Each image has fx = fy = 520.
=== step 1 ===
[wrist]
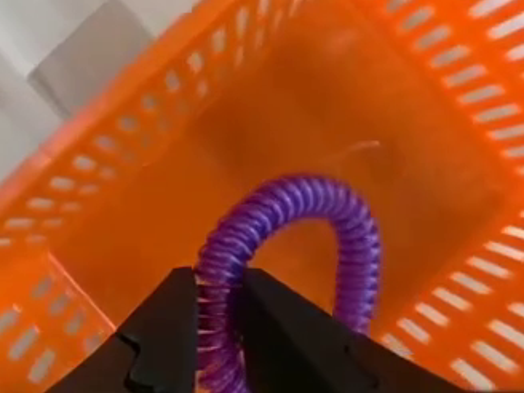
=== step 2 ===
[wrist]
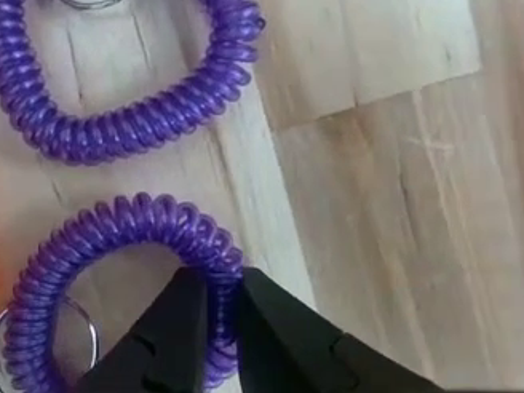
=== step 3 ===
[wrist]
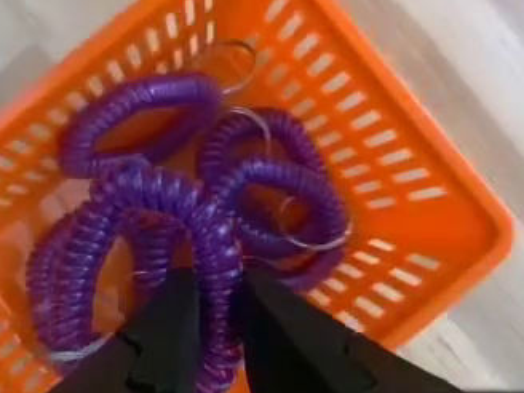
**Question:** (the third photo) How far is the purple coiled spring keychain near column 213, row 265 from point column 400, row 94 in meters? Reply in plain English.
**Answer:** Close to 0.074m.

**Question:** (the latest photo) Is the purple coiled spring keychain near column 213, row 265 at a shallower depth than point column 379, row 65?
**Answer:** Yes.

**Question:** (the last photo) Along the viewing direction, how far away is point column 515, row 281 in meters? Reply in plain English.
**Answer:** It's 0.213m away.

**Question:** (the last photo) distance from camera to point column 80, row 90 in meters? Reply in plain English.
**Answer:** I'd estimate 0.140m.

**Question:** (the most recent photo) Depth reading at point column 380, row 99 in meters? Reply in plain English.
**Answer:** Estimated at 0.150m.

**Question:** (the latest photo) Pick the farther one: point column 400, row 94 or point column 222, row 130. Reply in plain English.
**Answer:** Farther: point column 222, row 130

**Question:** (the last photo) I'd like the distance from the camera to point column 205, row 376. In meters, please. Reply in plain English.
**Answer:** Point column 205, row 376 sits about 0.102m away.

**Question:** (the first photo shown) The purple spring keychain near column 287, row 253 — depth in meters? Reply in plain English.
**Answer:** 0.168m from the camera.

